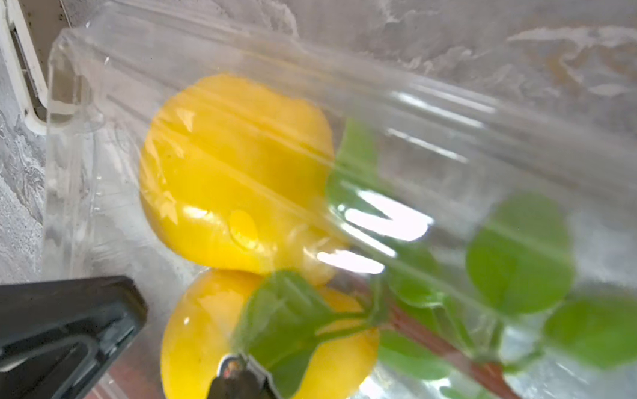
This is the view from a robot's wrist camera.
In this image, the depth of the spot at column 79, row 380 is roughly 9.8cm.
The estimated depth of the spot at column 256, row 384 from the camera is 9.0cm.
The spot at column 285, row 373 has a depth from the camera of 9.6cm.
